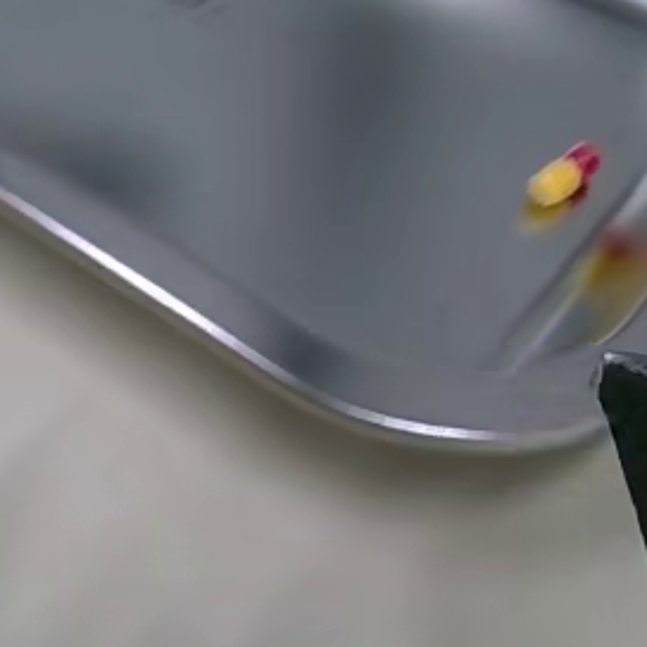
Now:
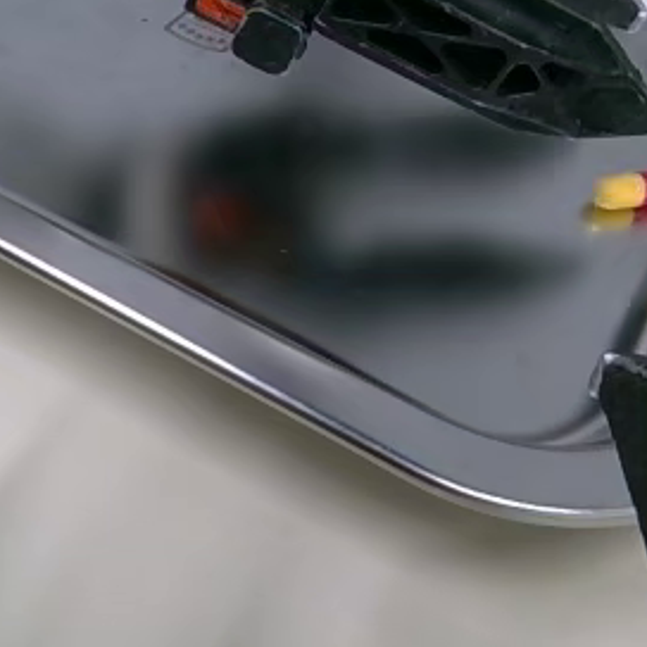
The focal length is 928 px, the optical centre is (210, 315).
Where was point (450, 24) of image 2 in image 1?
moved
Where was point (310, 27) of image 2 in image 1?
moved
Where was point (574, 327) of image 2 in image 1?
[501, 287]
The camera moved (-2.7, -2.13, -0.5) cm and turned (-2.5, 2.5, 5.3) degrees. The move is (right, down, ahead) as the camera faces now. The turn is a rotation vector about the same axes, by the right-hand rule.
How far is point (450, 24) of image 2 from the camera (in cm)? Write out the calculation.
In image 1: it moved, so can't triangulate
Depth by eye: about 18.0 cm
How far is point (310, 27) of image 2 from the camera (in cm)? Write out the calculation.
In image 1: it moved, so can't triangulate
Depth by eye: about 18.3 cm
